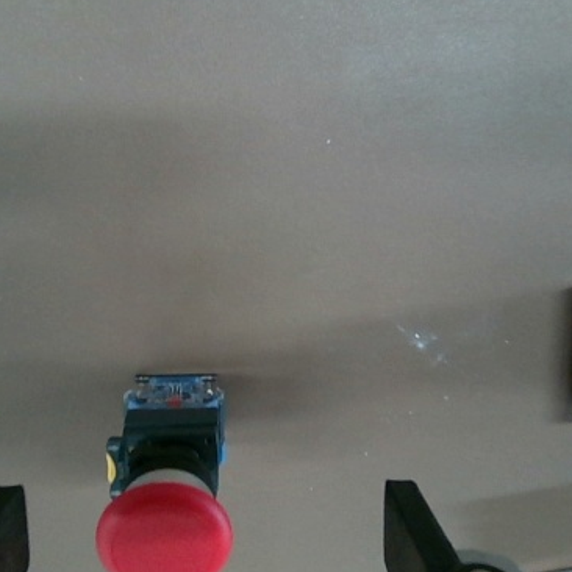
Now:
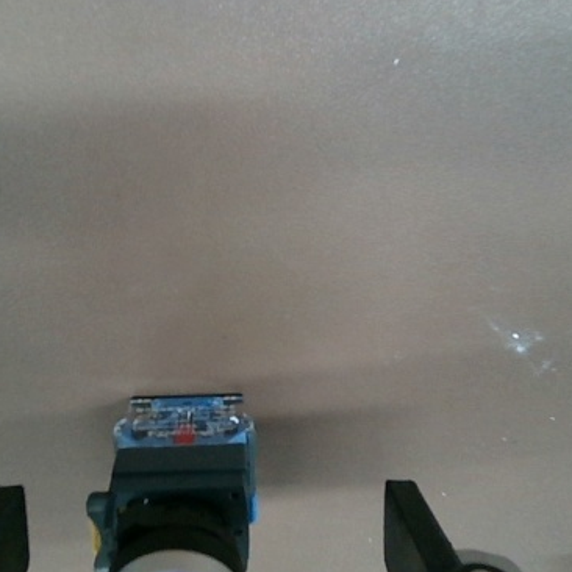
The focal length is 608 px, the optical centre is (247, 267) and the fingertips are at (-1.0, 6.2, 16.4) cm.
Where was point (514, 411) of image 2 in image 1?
[417, 392]
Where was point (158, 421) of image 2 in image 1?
[155, 392]
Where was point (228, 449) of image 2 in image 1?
[205, 411]
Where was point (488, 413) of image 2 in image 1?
[398, 392]
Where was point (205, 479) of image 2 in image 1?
[189, 429]
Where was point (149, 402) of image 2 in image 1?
[148, 379]
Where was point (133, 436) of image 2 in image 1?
[137, 402]
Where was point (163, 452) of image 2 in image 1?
[159, 412]
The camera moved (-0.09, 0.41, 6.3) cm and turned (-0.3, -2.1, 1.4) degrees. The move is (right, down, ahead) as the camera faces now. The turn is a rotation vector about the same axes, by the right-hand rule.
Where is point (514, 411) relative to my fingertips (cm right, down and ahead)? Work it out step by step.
Same point in image 1: (417, 392)
Lens distortion: small
Corrected for the turn = (417, 392) rotated by (0.3, 2.1, -1.4) degrees = (444, 386)
Parallax in x = 444 - 514 = -70 px
Pixels from centre = 444 - 247 = 197 px
Depth = (focal length · move right - pixels from centre · move ahead) / parallax = (608 · (-0.09) - 197 · 6.3) / (-70) = (-54.72 - 1241.1) / (-70) = -1295.82 / (-70) = 18.5 cm
Right of the camera = (x - centre x) · depth / focal length = (514 - 247) · 18.5 / 608 = 8.1 cm
Down from the camera = (y - centre y) · depth / focal length = (411 - 267) · 18.5 / 608 = 4.4 cm
Offset = (right, down, depth) - fingertips = (8.1, 4.4, 18.5) - (-1.0, 6.2, 16.4) = (9.1, -1.8, 2.1) cm
If I closed now, would that point be between the fingertips? no
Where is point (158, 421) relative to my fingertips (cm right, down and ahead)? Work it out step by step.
Same point in image 1: (155, 392)
Lens distortion: small
Corrected for the turn = (155, 392) rotated by (0.3, 2.1, -1.4) degrees = (181, 390)
Parallax in y = 390 - 421 = -31 px
Pixels from centre = 390 - 267 = 123 px
Depth = (focal length · move down - pixels from centre · move ahead) / parallax = (608 · 0.41 - 123 · 6.3) / (-31) = (249.28 - 774.9) / (-31) = -525.62 / (-31) = 17.0 cm
Right of the camera = (x - centre x) · depth / focal length = (158 - 247) · 17.0 / 608 = -2.5 cm
Down from the camera = (y - centre y) · depth / focal length = (421 - 267) · 17.0 / 608 = 4.3 cm
Offset = (right, down, depth) - fingertips = (-2.5, 4.3, 17.0) - (-1.0, 6.2, 16.4) = (-1.5, -1.9, 0.6) cm
If I closed now, would that point be between the fingertips? no
